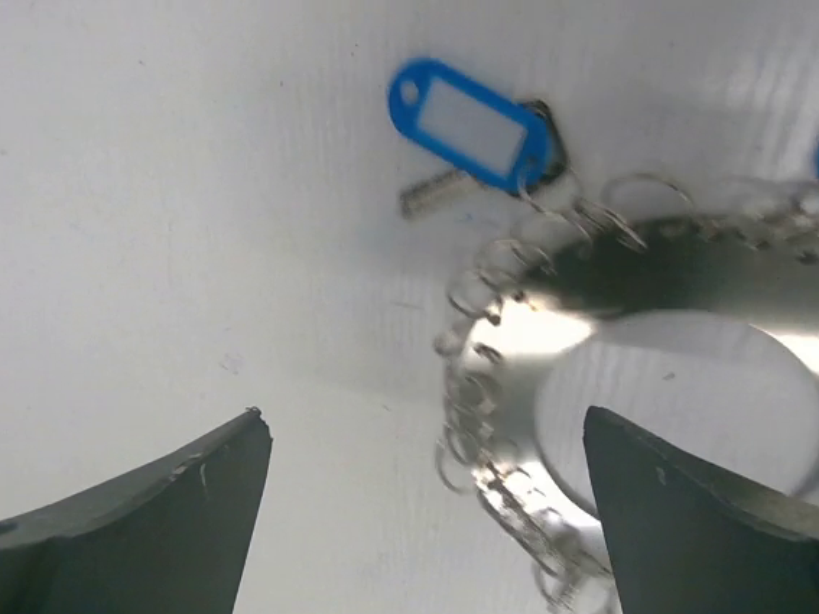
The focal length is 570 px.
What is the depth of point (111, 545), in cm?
7.5
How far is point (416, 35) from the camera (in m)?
0.150
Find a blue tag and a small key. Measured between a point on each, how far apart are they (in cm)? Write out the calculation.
Blue tag: at (441, 109), depth ≈ 15.6 cm
Small key: at (428, 195), depth ≈ 16.9 cm
Gap across the image ≈ 2.1 cm
Depth gap = 16.9 − 15.6 = 1.3 cm
Straight-line distance = √(gap across the image² + depth gap²) = √(2.1² + 1.3²) = 2.5 cm
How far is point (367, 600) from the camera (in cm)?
26.5
